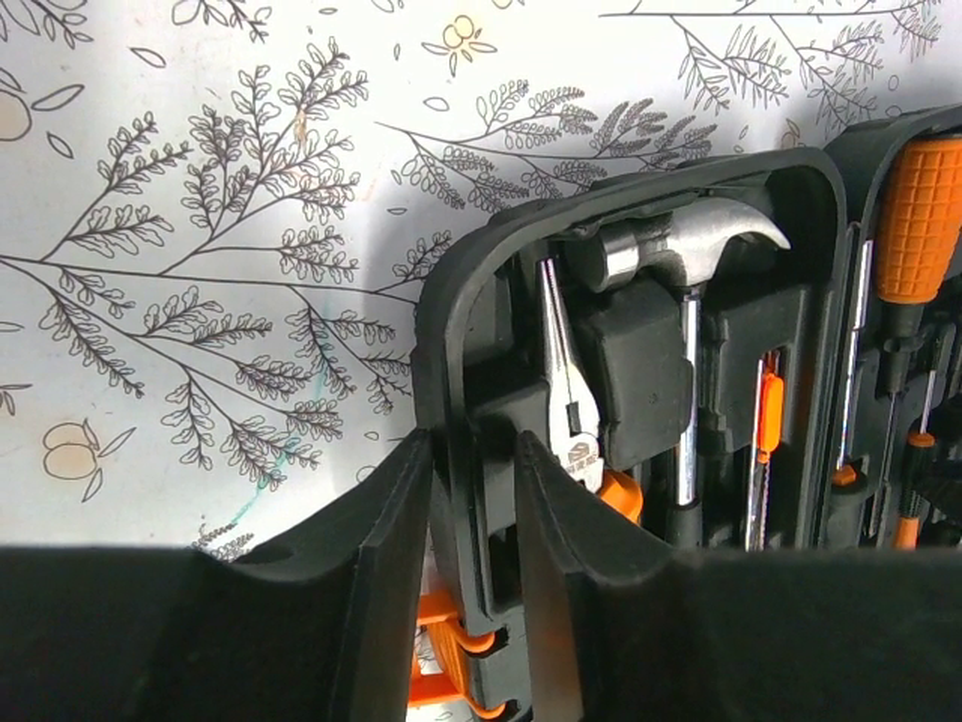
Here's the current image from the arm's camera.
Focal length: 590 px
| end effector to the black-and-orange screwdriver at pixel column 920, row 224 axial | 0.095 m. |
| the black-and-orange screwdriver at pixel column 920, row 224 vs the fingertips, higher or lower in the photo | Higher. |
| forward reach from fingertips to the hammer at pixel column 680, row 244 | 0.046 m. |
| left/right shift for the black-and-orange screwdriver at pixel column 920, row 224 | 0.165 m right. |
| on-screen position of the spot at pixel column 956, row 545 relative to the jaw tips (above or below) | Below. |
